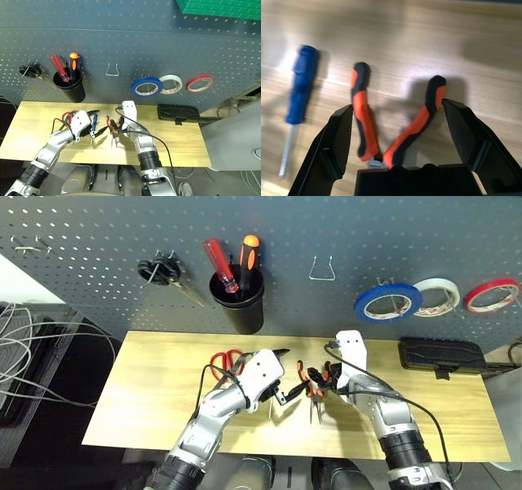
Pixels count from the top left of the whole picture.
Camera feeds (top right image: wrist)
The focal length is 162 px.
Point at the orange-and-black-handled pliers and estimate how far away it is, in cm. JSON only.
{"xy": [402, 141], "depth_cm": 16.1}
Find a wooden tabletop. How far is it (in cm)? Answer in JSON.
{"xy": [432, 36], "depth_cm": 17.3}
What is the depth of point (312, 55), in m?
0.186
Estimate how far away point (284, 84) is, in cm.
20.5
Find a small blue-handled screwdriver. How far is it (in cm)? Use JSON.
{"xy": [297, 102], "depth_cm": 18.2}
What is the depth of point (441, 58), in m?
0.171
